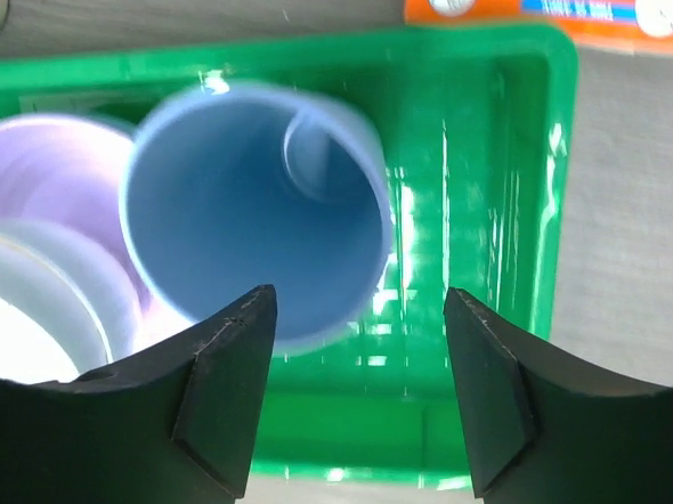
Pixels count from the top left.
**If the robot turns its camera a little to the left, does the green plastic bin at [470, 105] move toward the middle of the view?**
no

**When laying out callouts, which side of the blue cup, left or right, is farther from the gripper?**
left

